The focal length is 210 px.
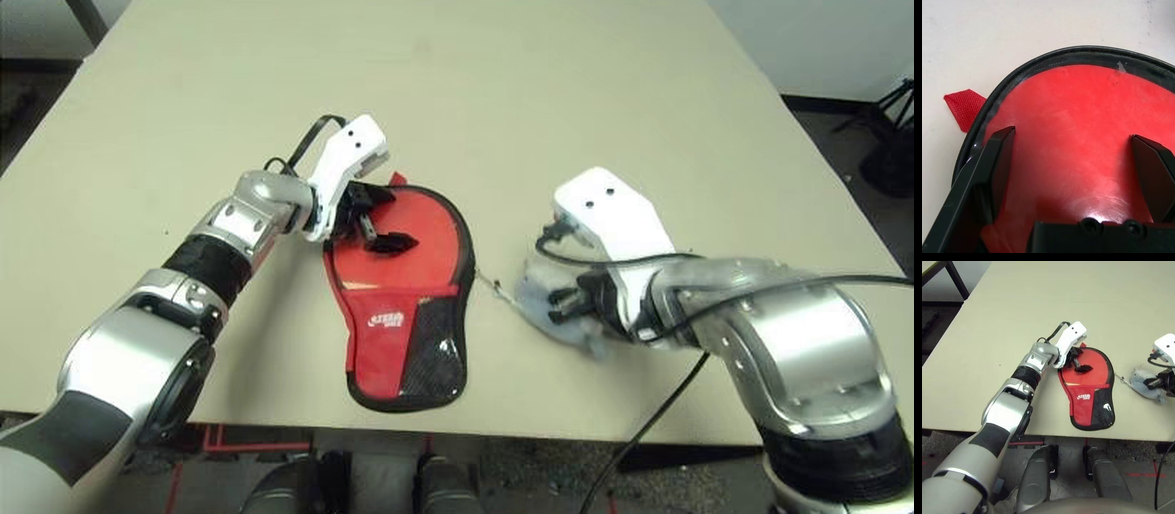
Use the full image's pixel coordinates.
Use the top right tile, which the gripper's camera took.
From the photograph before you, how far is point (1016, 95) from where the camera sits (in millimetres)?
135

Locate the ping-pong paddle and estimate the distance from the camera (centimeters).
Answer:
(1098, 153), 12.1 centimeters

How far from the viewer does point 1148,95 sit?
0.462 ft

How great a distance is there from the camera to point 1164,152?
0.096m

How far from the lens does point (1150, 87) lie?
0.144 metres

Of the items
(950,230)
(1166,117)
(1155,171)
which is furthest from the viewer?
(1166,117)

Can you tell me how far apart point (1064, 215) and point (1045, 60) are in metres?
0.100

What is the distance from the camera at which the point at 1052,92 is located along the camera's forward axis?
0.449ft

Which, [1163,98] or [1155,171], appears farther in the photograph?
[1163,98]

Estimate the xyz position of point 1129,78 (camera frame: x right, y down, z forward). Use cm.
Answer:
(5.7, -3.4, 14.5)

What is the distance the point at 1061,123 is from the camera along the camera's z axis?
0.421 ft

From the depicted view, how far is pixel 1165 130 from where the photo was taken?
130 mm

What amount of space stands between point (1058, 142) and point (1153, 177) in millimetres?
53

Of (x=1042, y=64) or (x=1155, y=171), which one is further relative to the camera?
(x=1042, y=64)

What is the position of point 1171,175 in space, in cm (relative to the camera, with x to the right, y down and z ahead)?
(5.1, 2.0, 8.3)

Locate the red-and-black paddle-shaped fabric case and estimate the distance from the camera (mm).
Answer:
(1098, 142), 124 mm

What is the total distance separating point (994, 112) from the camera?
13.0cm

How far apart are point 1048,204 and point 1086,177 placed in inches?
1.01

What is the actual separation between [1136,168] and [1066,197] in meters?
0.044
